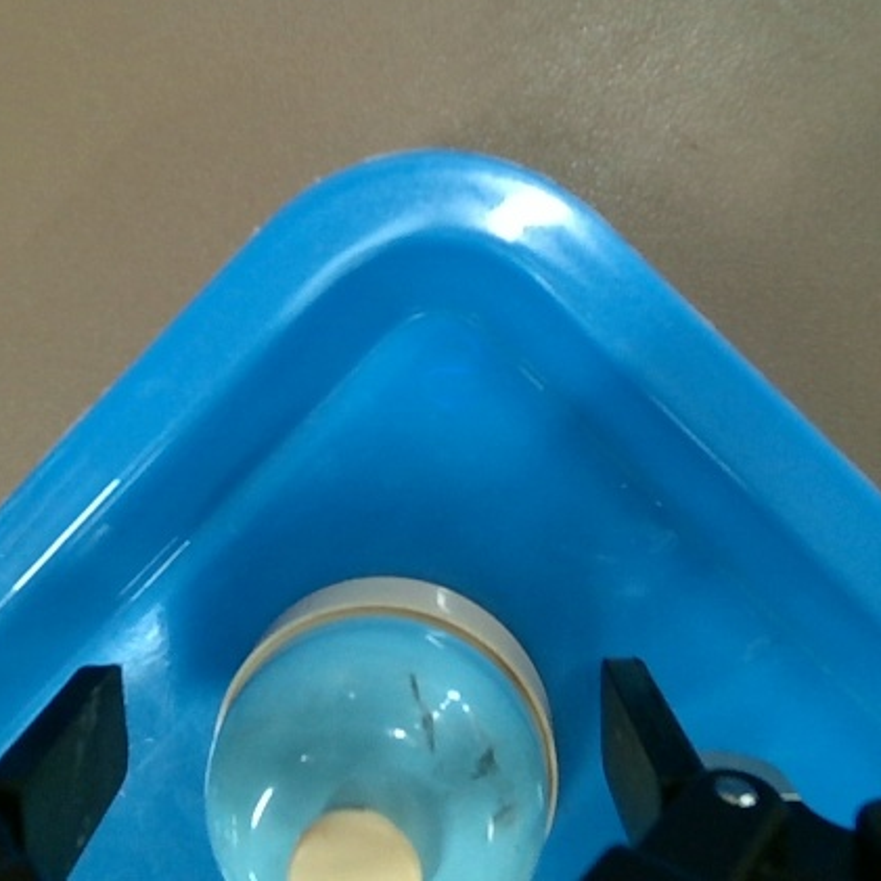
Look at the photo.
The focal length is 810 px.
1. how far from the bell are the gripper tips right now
About 0.04 metres.
